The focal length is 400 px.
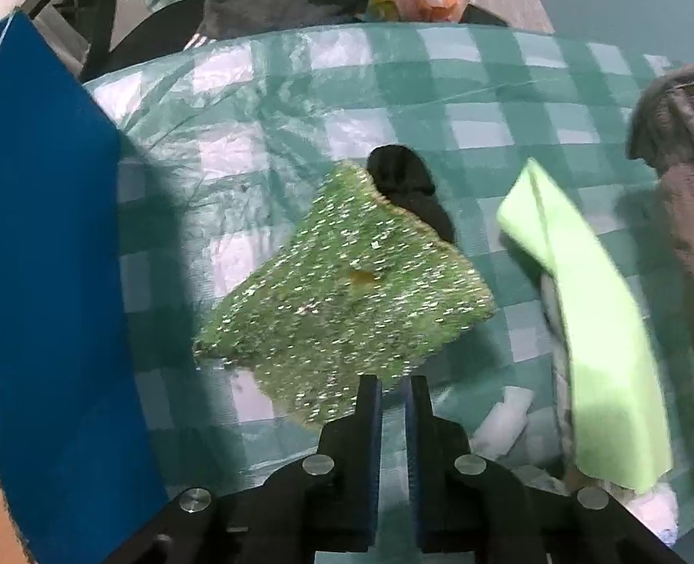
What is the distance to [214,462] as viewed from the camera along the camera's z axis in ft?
0.574

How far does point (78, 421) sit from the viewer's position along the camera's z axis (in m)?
0.115

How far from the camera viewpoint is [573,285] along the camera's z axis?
6.01 inches

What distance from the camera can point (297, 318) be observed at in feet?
0.503

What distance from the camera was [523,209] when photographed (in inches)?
6.78

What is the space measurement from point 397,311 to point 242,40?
0.191 meters

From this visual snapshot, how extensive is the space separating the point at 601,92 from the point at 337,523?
0.988 feet

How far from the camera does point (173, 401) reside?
178mm

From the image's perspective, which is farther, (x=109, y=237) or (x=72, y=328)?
(x=109, y=237)

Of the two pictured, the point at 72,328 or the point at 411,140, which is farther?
the point at 411,140

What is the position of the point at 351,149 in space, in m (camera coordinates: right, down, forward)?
(0.001, -0.069, 0.201)

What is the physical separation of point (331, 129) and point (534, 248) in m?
0.120

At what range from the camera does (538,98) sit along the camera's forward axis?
214 mm

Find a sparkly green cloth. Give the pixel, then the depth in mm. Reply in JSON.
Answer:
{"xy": [346, 294], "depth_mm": 146}

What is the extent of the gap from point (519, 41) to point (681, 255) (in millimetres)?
181

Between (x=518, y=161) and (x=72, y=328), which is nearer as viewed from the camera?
(x=72, y=328)

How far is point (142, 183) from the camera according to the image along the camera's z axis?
19.2 cm

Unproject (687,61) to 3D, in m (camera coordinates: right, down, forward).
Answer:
(0.414, -0.281, 0.301)
